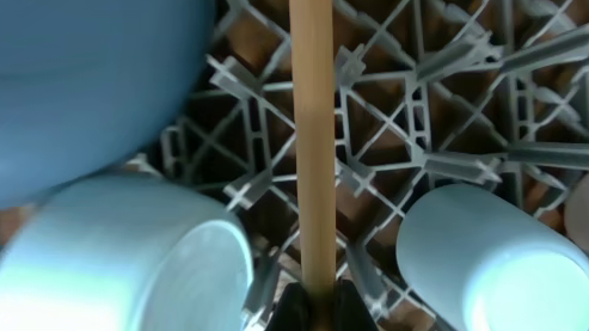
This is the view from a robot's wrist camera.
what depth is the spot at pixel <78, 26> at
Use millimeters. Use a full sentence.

From where the picture was taken, the spot at pixel <78, 26> is about 141 millimeters away.

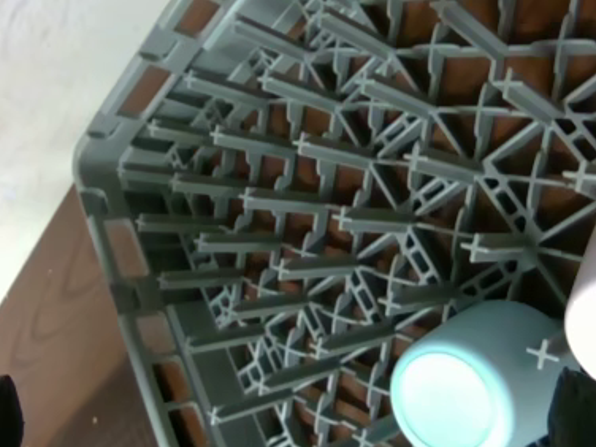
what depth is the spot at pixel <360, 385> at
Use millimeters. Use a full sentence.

From where the picture was taken, the spot at pixel <360, 385> is about 374 millimeters away.

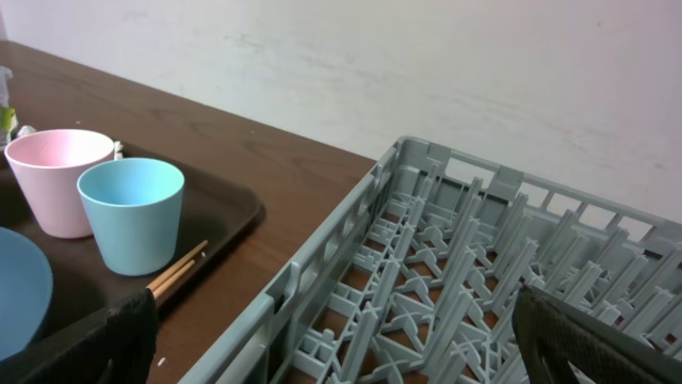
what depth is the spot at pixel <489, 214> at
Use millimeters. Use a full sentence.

From where the picture was taken, the spot at pixel <489, 214> is about 473 millimeters away.

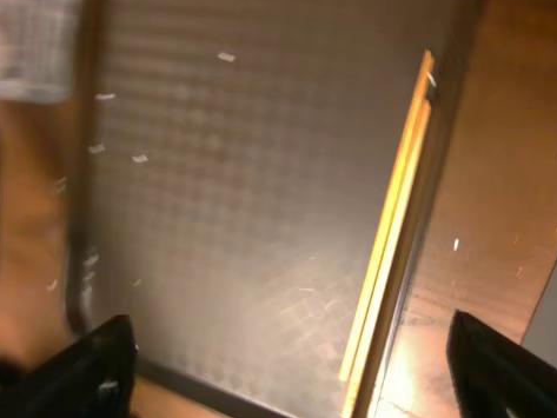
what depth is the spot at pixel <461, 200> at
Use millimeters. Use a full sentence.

From where the picture was taken, the spot at pixel <461, 200> is about 248 millimeters away.

